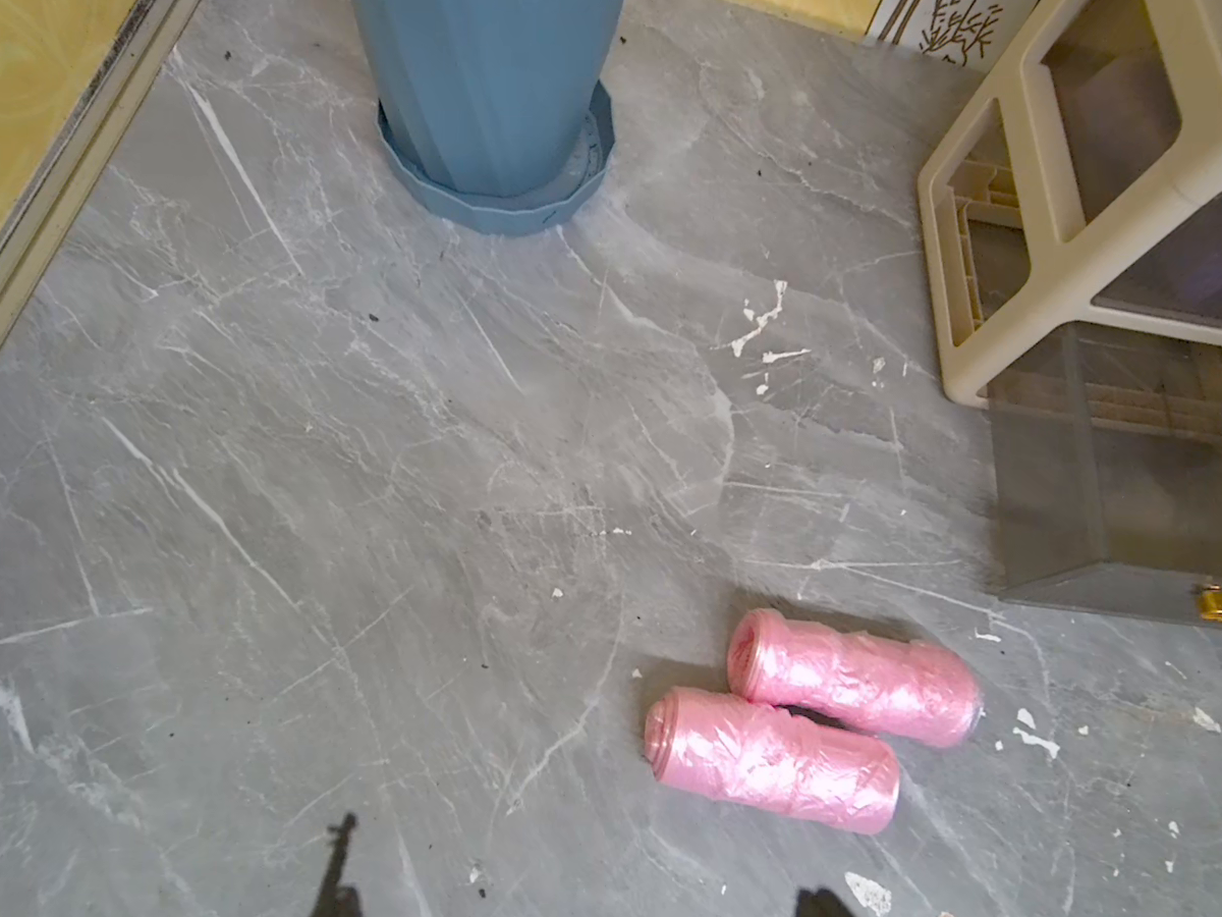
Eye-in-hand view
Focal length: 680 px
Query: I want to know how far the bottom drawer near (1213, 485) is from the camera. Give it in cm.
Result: Looks like 39.1 cm.
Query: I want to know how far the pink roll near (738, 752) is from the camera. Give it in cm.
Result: Looks like 27.2 cm.
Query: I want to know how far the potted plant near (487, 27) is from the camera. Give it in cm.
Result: Looks like 27.5 cm.
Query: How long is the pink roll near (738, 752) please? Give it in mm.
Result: close to 103 mm
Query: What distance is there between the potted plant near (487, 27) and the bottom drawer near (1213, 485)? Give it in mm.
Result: My estimate is 450 mm.
